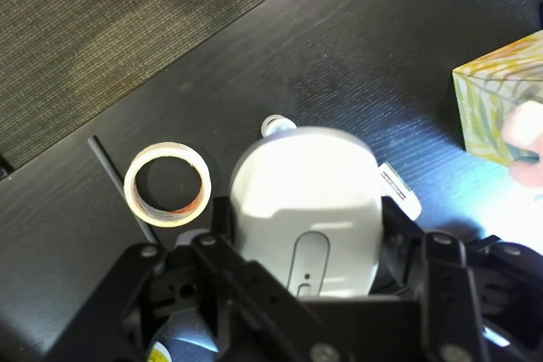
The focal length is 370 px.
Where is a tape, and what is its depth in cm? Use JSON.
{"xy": [166, 151], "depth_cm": 38.8}
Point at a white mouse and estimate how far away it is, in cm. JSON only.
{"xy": [309, 200], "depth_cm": 14.2}
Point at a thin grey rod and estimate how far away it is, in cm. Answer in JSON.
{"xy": [104, 161], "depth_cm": 40.4}
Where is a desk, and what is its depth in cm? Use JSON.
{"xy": [37, 251], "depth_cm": 43.7}
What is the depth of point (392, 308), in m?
0.094
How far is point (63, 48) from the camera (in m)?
1.017
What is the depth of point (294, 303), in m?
0.085
